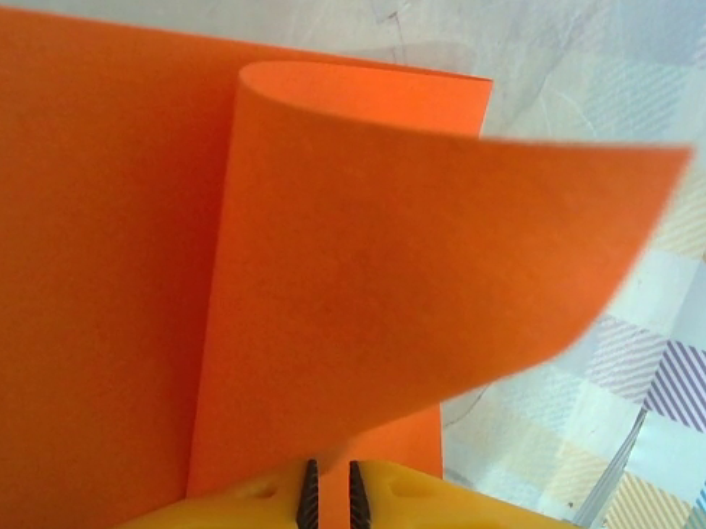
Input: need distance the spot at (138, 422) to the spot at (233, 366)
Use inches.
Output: 0.5 in
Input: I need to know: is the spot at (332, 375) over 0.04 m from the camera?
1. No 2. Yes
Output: 2
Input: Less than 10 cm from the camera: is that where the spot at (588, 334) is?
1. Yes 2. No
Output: 2
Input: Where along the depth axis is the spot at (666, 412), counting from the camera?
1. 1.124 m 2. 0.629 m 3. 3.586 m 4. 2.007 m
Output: 2
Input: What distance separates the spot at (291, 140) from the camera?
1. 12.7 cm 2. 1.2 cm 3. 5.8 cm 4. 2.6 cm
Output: 3
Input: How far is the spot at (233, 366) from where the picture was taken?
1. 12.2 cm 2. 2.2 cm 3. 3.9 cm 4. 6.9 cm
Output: 4
